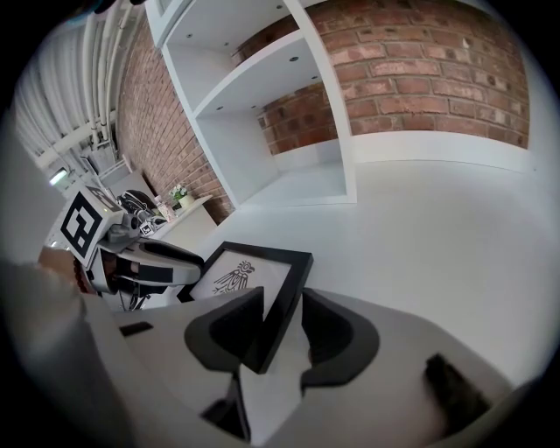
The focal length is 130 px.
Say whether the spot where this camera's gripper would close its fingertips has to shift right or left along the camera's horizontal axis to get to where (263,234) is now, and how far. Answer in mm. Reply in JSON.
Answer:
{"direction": "left", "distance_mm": 24}

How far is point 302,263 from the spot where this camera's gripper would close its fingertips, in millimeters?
36

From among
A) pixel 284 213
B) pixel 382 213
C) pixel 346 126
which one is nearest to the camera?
pixel 346 126

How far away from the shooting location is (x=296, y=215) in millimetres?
226

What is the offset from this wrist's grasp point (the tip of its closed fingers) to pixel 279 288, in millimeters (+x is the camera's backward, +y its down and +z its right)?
(-16, 10, 4)

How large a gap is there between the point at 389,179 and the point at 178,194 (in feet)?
3.938

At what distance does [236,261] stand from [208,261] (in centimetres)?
5.8

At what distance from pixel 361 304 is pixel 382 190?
0.212m

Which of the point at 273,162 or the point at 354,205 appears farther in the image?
the point at 273,162

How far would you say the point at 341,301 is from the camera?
3.02 inches

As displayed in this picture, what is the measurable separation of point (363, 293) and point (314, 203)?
0.166m

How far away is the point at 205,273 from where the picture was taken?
0.523ft

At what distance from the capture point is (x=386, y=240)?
126 millimetres

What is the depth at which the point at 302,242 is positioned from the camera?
6.71 inches

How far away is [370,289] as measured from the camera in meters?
0.095

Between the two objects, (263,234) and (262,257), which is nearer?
(262,257)

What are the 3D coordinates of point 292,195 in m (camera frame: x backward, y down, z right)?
(-0.263, -0.058, 0.020)

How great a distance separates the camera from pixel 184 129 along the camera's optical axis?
0.606 meters

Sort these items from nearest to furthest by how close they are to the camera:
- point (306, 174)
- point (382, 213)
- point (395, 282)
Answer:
point (395, 282) → point (382, 213) → point (306, 174)

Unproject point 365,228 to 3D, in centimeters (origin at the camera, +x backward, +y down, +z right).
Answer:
(-15.0, 0.6, 10.4)

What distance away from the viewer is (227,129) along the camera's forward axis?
0.281 metres

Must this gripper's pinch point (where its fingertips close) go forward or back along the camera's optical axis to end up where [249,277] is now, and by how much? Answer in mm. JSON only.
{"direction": "forward", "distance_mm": 31}

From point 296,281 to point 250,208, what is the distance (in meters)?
0.232

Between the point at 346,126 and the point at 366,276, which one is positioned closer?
the point at 366,276

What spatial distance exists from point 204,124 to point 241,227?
9.70 inches

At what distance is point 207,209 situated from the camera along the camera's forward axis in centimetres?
108.0

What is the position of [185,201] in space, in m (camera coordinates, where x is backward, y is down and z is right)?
(-0.893, -0.177, -0.766)
